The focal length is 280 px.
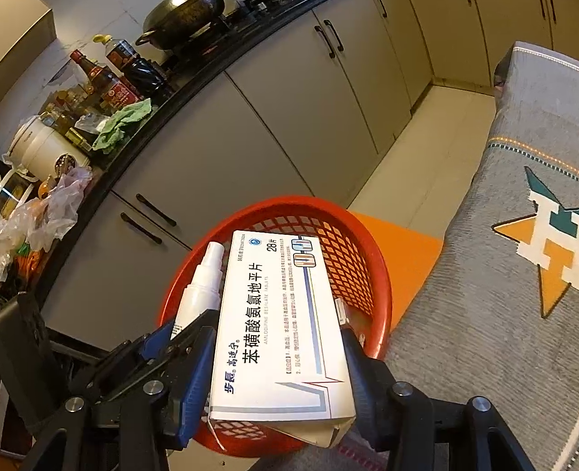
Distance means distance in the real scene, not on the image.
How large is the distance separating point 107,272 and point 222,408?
2.100ft

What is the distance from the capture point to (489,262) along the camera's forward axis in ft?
0.44

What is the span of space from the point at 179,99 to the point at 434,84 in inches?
57.90

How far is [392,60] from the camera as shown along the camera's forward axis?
999 mm

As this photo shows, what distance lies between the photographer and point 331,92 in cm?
84.6

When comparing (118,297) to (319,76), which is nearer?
(118,297)

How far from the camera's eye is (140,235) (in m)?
0.60

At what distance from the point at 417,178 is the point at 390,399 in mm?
1154

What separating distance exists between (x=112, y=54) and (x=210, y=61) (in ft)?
1.04

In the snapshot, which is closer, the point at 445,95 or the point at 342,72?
the point at 342,72

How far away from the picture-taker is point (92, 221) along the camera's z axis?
0.51 meters

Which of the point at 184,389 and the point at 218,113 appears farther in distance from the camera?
the point at 218,113

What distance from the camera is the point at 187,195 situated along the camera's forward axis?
65.2 centimetres

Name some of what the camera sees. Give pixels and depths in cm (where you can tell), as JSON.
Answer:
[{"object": "grey patterned tablecloth", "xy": [552, 219]}, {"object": "box", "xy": [279, 324], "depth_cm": 11.0}]

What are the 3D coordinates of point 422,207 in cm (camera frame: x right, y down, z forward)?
(51.2, -11.6, 98.7)

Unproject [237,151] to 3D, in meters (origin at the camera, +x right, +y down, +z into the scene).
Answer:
(-0.135, -0.223, 0.702)

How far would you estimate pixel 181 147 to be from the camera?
0.60 m

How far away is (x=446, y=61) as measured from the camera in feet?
3.69
